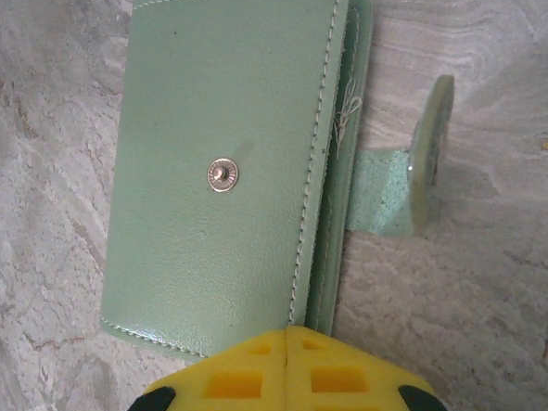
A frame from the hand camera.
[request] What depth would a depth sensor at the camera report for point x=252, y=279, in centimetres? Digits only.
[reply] 9.2
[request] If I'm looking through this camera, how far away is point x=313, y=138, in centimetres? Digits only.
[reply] 8.9
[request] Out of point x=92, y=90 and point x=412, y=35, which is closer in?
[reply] point x=412, y=35
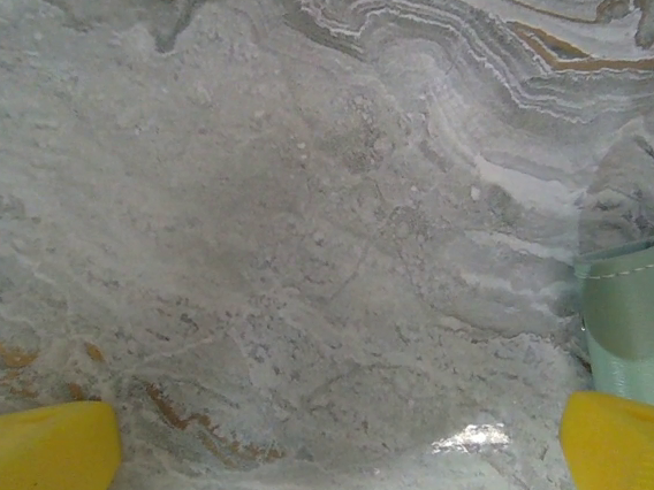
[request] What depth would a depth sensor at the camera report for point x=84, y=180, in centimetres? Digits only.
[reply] 8.9
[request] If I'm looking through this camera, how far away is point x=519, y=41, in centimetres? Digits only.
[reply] 10.3
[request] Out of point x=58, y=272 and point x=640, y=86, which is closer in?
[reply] point x=58, y=272
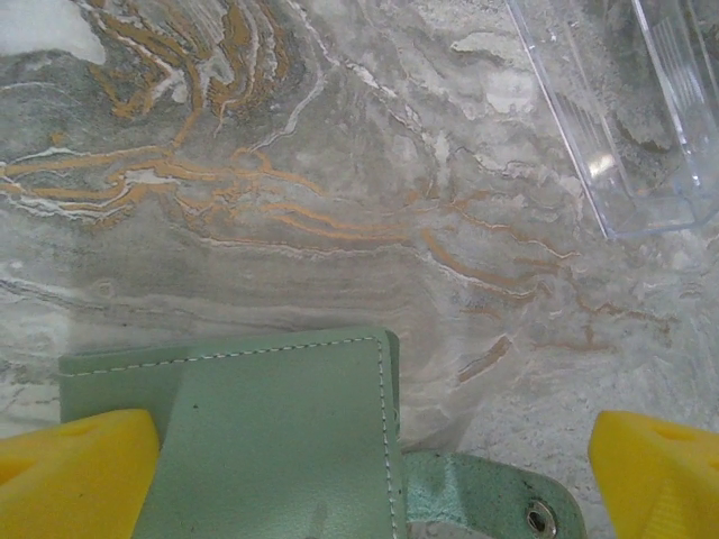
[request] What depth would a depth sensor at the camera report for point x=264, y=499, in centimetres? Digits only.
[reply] 10.1
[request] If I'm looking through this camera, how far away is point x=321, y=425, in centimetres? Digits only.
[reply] 10.8
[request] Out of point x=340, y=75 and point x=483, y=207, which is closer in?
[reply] point x=340, y=75
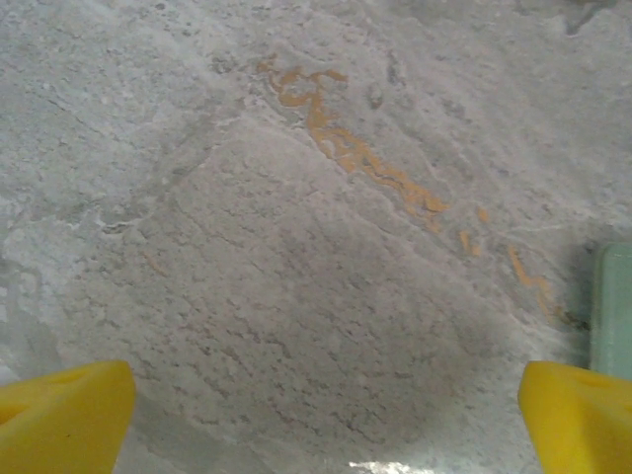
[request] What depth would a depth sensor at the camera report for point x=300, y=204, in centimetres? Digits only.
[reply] 11.6
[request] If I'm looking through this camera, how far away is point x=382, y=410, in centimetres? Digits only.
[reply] 11.2
